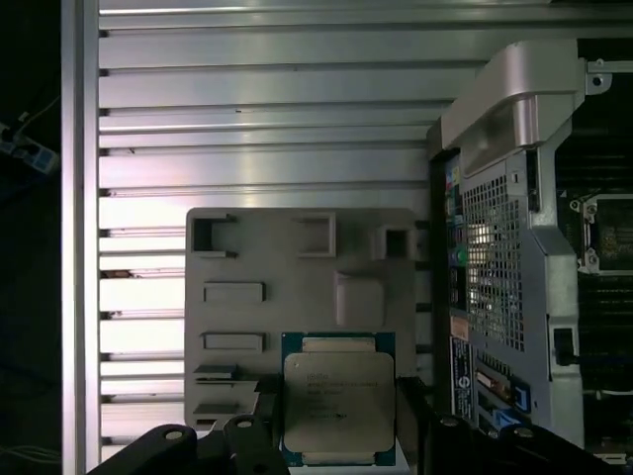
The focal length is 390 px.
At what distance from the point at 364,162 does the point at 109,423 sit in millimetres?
351

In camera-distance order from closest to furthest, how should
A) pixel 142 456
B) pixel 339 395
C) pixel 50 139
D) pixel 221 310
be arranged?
pixel 142 456 < pixel 339 395 < pixel 221 310 < pixel 50 139

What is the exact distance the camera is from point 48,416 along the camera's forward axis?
1.172m

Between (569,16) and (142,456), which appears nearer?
(142,456)

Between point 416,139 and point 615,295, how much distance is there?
234mm

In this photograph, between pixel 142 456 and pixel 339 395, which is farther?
pixel 339 395

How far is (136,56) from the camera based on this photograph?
1.254ft

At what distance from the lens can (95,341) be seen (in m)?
0.372

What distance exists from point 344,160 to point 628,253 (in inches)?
10.90

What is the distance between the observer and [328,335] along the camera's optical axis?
15.3 cm

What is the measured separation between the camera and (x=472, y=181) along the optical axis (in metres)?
0.304

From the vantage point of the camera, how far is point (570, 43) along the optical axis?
211 mm

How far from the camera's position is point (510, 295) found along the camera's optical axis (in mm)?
246

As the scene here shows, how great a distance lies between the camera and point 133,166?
0.379m

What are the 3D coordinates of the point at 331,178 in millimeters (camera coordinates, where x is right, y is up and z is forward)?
(15, 62, 379)

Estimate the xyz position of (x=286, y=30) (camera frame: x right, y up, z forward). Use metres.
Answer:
(-0.030, 0.209, 0.384)

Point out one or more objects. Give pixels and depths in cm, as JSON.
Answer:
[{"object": "cpu", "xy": [336, 400], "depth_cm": 14.7}]

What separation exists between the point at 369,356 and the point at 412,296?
234 millimetres
